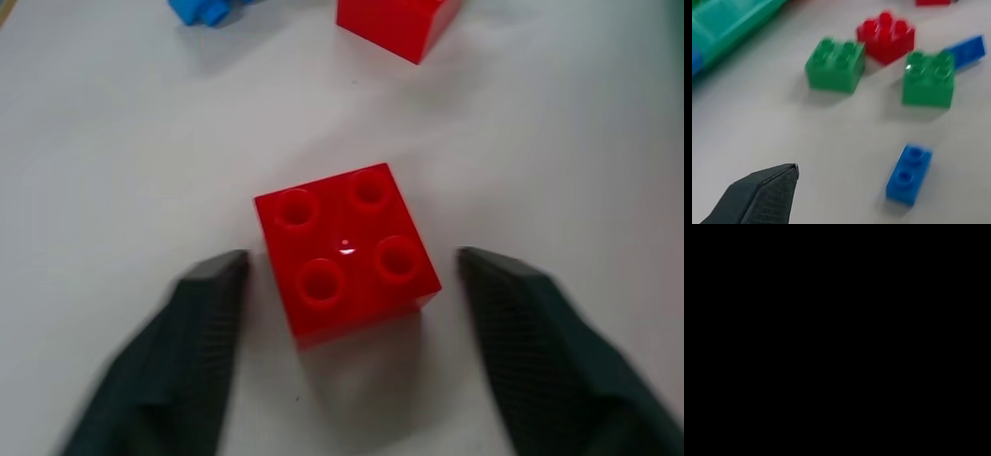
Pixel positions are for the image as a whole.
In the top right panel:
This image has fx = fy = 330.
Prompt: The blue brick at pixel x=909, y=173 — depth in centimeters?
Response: Around 16.9 cm.

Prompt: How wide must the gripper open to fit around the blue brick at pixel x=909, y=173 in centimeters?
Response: Around 1.7 cm.

